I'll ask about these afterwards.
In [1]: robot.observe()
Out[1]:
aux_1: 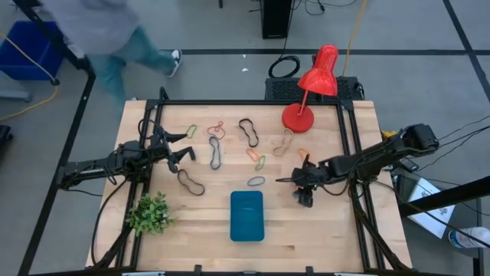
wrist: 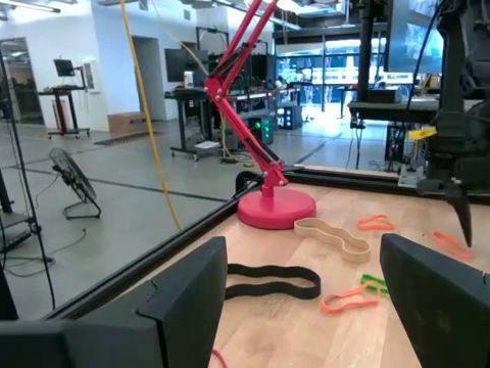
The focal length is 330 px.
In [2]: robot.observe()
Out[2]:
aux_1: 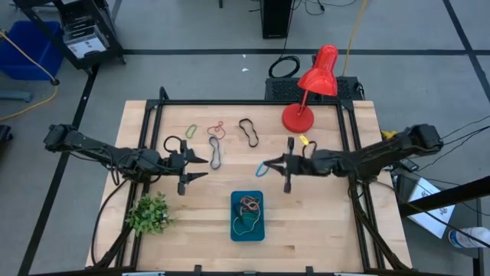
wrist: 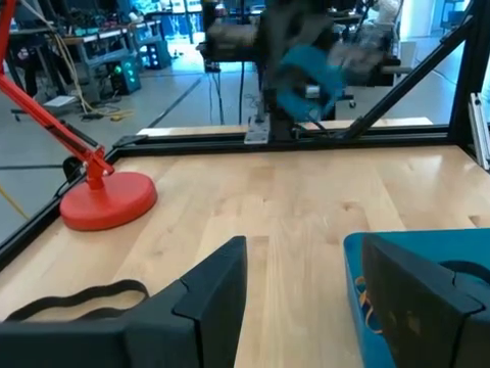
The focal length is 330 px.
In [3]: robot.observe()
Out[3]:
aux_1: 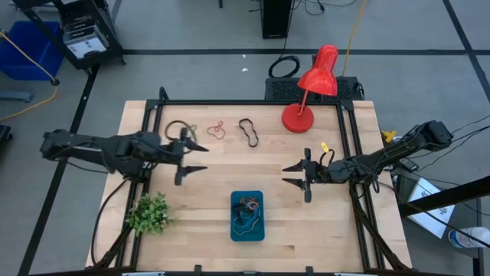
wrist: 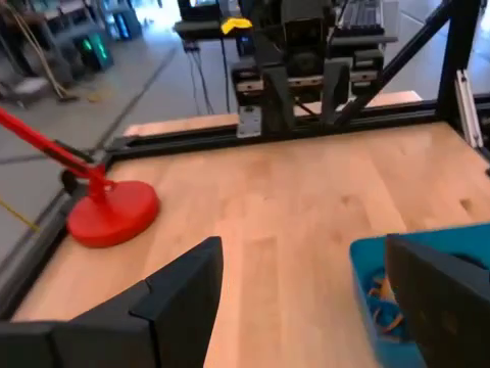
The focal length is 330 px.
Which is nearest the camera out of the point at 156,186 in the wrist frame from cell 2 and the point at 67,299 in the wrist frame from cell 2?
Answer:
For the point at 156,186 in the wrist frame from cell 2 versus the point at 67,299 in the wrist frame from cell 2, closer to the camera is the point at 67,299 in the wrist frame from cell 2.
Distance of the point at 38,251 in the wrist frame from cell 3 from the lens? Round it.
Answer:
The point at 38,251 in the wrist frame from cell 3 has a depth from the camera of 0.5 meters.
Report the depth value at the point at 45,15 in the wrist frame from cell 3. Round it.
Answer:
The photo places the point at 45,15 in the wrist frame from cell 3 at a depth of 4.0 meters.
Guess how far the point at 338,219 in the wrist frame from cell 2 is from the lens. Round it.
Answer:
The point at 338,219 in the wrist frame from cell 2 has a depth from the camera of 0.5 meters.
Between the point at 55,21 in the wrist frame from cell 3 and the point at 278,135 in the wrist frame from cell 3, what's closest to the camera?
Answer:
In the depth comparison of the point at 55,21 in the wrist frame from cell 3 and the point at 278,135 in the wrist frame from cell 3, the closer one is the point at 278,135 in the wrist frame from cell 3.
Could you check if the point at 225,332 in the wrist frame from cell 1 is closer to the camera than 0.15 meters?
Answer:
No.
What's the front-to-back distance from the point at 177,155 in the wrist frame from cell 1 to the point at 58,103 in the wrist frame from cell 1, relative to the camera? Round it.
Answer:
The point at 58,103 in the wrist frame from cell 1 is more remote from the camera than the point at 177,155 in the wrist frame from cell 1 by 0.8 meters.
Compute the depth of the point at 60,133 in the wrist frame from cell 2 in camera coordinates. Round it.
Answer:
From where the picture was taken, the point at 60,133 in the wrist frame from cell 2 is about 0.5 meters away.
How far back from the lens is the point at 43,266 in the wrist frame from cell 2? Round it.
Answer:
From the look of it, the point at 43,266 in the wrist frame from cell 2 is 0.4 meters from the camera.
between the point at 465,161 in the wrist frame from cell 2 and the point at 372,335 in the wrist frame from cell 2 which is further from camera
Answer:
Of the point at 465,161 in the wrist frame from cell 2 and the point at 372,335 in the wrist frame from cell 2, the camera is farther from the point at 465,161 in the wrist frame from cell 2.
